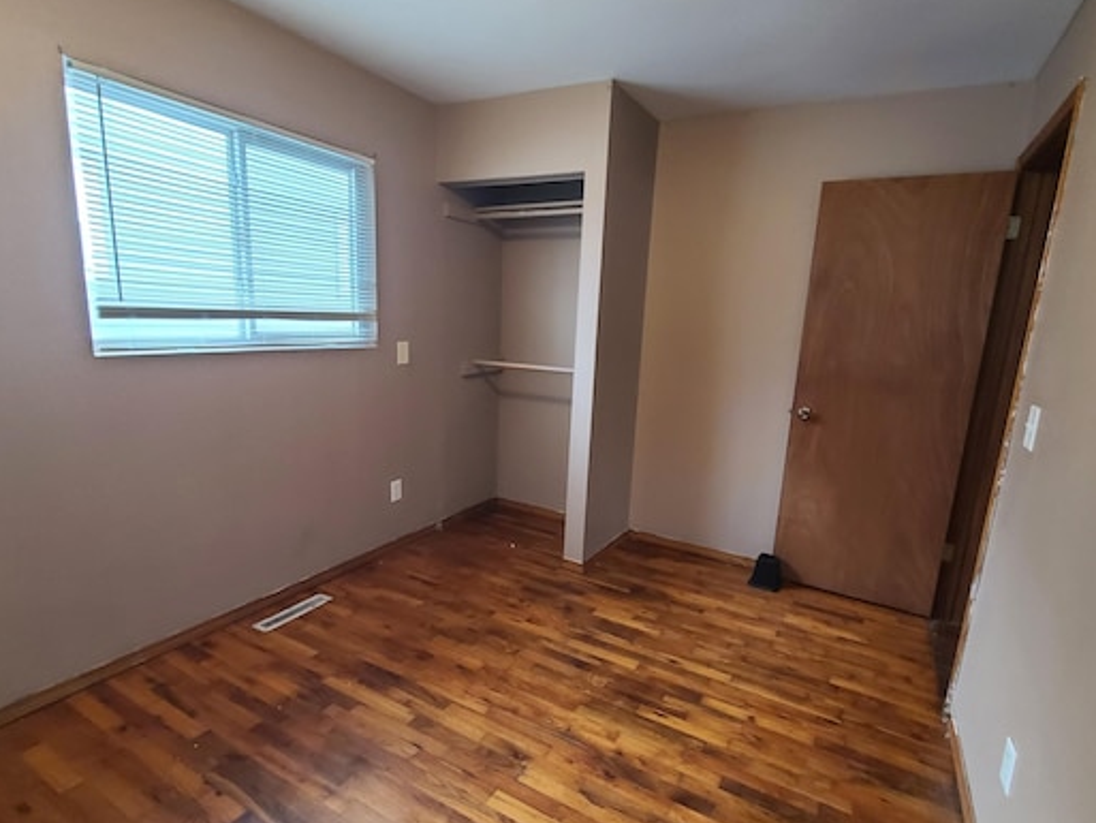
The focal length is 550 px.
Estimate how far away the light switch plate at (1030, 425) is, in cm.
168.2
